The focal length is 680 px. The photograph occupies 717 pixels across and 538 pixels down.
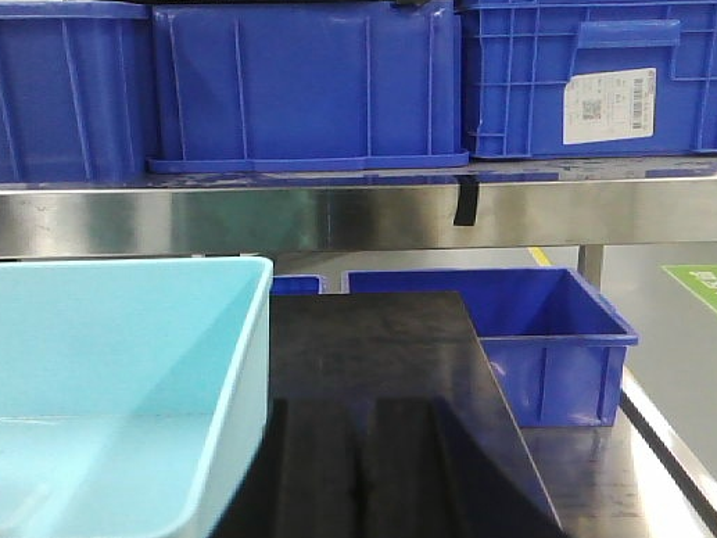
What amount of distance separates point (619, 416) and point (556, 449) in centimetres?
17.2

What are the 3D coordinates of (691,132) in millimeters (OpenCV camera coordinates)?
(380, -156, 788)

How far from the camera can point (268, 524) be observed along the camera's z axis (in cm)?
8.3

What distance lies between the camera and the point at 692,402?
1.87 metres

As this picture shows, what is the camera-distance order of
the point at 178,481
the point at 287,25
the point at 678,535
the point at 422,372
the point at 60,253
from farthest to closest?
1. the point at 678,535
2. the point at 287,25
3. the point at 60,253
4. the point at 422,372
5. the point at 178,481

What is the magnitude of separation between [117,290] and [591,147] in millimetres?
579

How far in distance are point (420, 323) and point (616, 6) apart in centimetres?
42.5

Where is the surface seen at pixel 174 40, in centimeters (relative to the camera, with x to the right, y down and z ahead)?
(-19.5, -24.2, 72.4)

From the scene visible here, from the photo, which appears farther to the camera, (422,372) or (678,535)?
(678,535)

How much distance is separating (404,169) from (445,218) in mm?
156

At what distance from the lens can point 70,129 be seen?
63.4 cm

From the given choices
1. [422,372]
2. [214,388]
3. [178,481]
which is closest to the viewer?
[178,481]

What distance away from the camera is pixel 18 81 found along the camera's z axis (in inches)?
24.47

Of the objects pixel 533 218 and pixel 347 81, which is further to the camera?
pixel 347 81

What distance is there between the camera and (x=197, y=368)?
42.3 centimetres

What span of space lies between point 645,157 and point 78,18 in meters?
0.61

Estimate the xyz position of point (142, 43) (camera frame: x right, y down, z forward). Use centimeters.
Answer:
(-22.1, -23.0, 69.9)

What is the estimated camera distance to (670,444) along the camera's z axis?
3.881 ft

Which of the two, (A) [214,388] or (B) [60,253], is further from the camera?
(B) [60,253]

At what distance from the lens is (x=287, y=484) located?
3.57 inches

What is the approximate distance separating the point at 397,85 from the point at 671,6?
306 mm

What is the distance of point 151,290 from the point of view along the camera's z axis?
407mm

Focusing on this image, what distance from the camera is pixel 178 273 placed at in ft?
1.33
